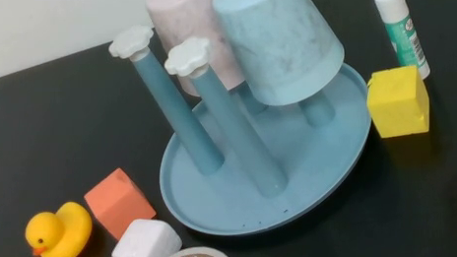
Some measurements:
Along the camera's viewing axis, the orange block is 0.40 m out.
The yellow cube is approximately 0.04 m in width.
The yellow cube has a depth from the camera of 0.36 m.
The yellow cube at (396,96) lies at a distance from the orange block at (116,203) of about 0.19 m.
